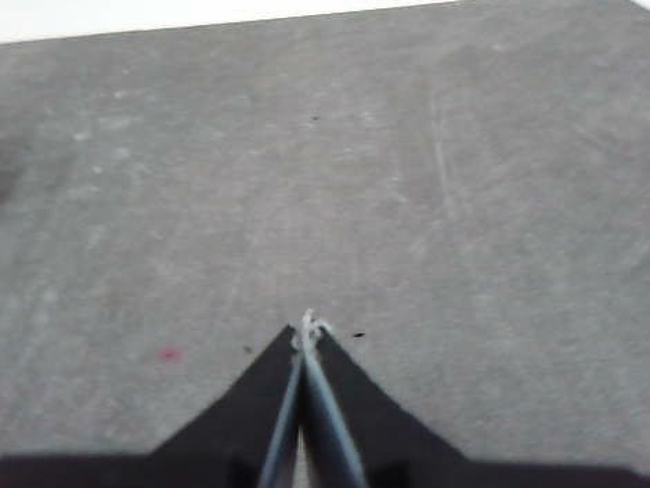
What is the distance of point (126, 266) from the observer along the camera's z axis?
352 mm

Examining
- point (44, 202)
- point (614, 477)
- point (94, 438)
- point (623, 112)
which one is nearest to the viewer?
point (614, 477)

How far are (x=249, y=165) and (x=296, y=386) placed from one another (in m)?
0.343

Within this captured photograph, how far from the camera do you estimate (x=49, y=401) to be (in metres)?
0.276

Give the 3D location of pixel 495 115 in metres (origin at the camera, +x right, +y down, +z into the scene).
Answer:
(0.131, -0.099, 0.480)

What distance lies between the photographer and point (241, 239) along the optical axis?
366 mm

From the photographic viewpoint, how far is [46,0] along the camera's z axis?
679mm

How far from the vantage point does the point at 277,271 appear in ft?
1.117

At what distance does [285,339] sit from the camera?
0.119 m

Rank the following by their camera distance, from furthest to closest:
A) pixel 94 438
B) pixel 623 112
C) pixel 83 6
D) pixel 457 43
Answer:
pixel 83 6
pixel 457 43
pixel 623 112
pixel 94 438

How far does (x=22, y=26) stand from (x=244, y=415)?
74.2 centimetres

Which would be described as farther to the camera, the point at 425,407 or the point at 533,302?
the point at 533,302

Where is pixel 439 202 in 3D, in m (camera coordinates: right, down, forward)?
(0.071, -0.026, 0.386)

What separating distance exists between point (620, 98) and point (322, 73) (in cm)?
25.0

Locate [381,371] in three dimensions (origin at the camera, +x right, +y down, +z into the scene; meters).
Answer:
(0.025, 0.056, 0.280)

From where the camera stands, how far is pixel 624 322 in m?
0.298

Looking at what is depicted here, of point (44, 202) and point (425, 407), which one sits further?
point (44, 202)

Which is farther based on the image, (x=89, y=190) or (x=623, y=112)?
(x=623, y=112)

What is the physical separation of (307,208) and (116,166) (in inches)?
6.08

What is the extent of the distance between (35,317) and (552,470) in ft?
1.024

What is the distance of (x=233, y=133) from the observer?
48.1cm

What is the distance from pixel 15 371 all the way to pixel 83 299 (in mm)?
51

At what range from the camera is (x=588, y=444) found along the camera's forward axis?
0.812ft
